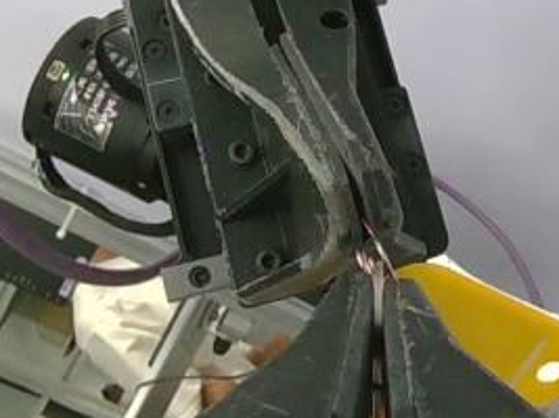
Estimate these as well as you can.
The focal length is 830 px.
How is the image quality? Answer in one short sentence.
The image is fairly well lit but low in resolution and a little soft.
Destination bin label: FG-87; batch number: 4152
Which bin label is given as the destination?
FG-87
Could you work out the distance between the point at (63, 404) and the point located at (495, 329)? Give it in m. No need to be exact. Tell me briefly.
Around 3.32 meters.
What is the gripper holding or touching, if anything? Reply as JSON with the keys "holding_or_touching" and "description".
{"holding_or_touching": true, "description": "thin, shiny wire-like strands at the tips of the jaws"}
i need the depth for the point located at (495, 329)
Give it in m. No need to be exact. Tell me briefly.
0.14 meters or so.
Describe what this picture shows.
A close-up of worn black mechanical parts and dark gripper jaws meeting around thin wires, with a yellow object to the right and a blurry workspace behind.
